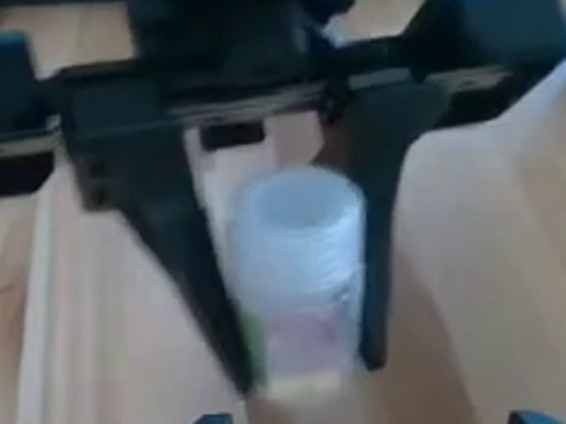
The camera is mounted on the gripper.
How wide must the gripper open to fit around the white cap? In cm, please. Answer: around 3.1 cm
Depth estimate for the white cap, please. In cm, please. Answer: around 18.0 cm
